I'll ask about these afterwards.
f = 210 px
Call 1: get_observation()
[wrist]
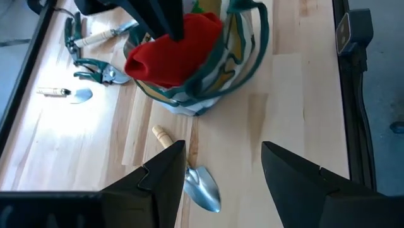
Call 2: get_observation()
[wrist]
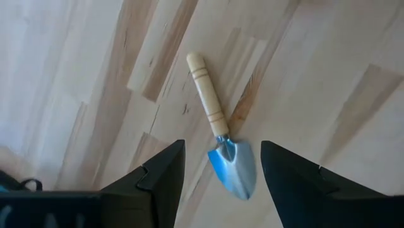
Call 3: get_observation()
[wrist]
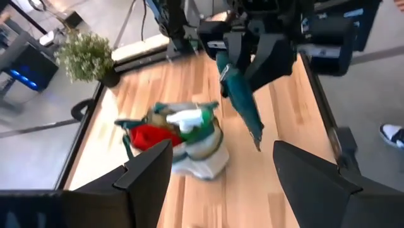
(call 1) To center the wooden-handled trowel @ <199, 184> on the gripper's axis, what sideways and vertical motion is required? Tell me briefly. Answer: Move 17 millimetres to the left and 152 millimetres down.
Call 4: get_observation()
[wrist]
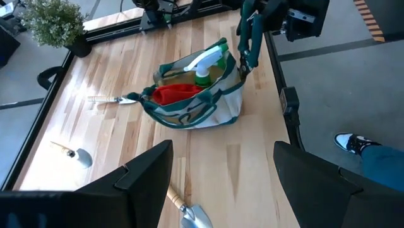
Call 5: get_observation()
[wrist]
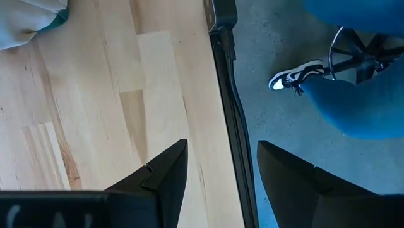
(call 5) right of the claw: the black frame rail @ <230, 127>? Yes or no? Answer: Yes.
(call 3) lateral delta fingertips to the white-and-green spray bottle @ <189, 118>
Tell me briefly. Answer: Roughly 36 millimetres to the left for the white-and-green spray bottle @ <189, 118>.
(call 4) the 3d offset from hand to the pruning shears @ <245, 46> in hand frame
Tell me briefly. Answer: About 57 millimetres to the right, 47 millimetres up and 254 millimetres forward.
